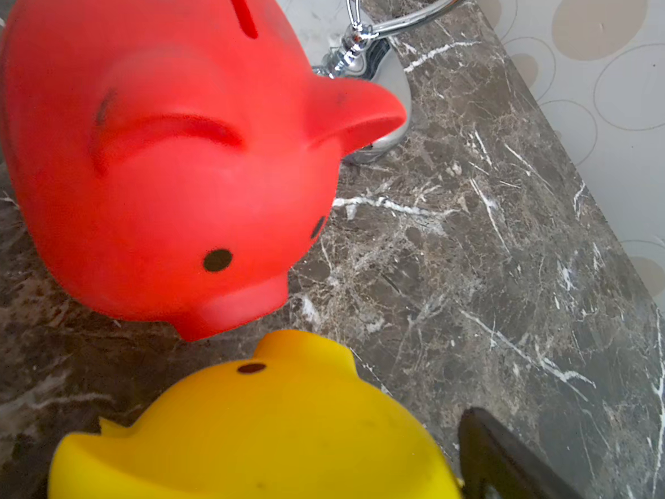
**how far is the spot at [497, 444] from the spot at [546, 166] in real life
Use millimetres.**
about 494 mm

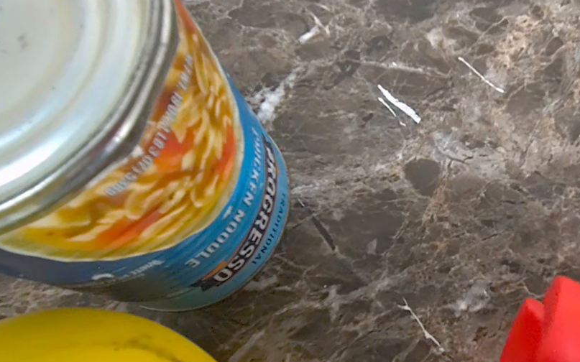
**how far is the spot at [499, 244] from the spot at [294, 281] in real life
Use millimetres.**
about 88 mm

